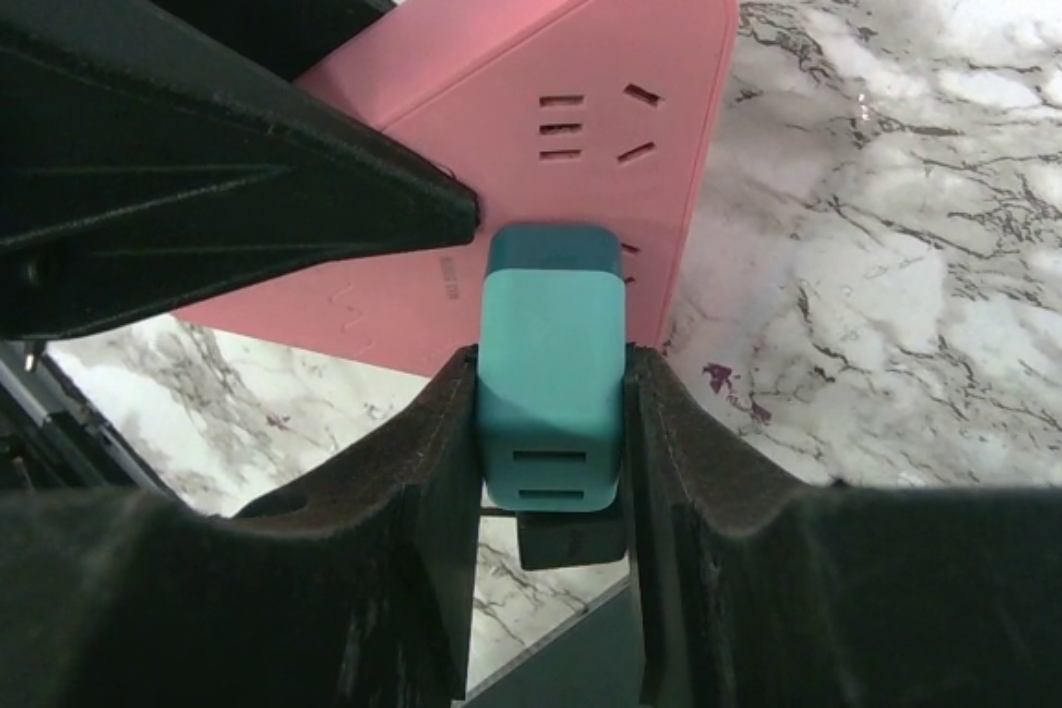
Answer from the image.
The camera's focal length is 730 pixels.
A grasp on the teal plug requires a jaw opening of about 1 in.
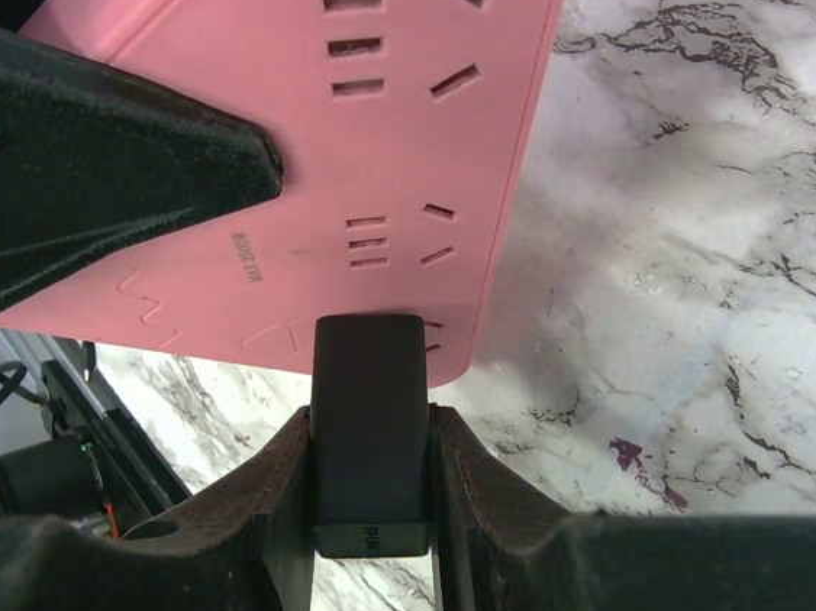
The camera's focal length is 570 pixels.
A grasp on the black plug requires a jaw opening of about 1 in.
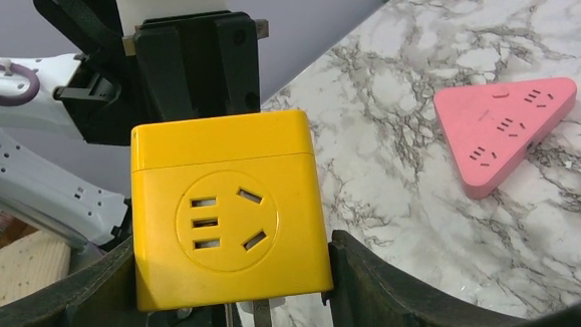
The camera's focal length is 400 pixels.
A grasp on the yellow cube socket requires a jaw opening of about 2 in.
